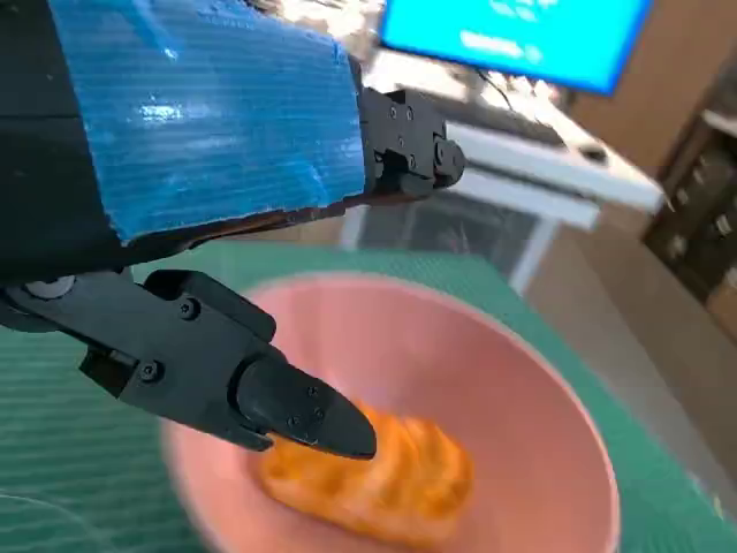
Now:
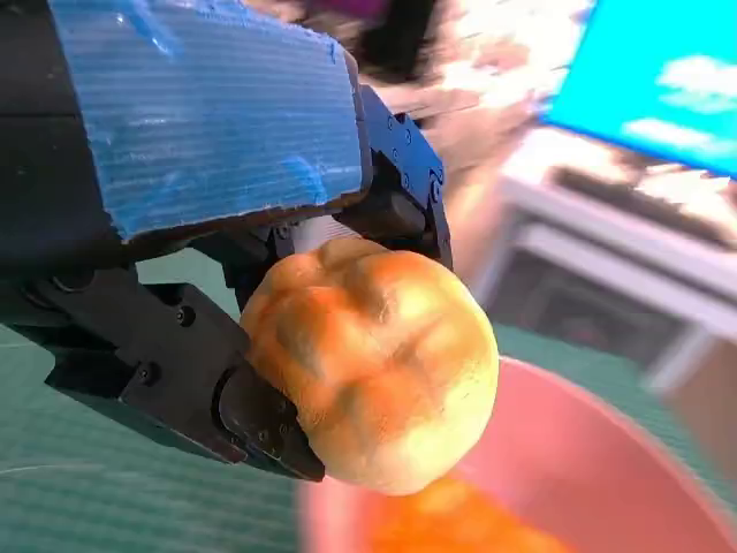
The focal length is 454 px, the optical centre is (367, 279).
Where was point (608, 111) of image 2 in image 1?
[434, 28]
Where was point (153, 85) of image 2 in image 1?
on the gripper
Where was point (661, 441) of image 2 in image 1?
[511, 318]
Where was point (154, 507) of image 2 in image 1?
[25, 514]
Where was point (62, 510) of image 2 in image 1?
out of view
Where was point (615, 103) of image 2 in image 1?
[439, 19]
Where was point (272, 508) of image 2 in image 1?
[161, 474]
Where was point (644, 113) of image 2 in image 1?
[465, 27]
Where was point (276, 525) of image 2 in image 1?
[169, 488]
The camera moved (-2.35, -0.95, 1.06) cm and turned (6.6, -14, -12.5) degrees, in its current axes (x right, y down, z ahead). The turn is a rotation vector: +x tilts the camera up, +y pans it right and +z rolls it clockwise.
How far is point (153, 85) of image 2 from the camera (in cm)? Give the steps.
Match in image 1: it moves with the camera, so can't triangulate
Depth ≈ 5.8 cm
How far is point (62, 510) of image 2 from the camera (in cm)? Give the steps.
Match in image 1: out of view, so can't triangulate
Depth ≈ 21.1 cm
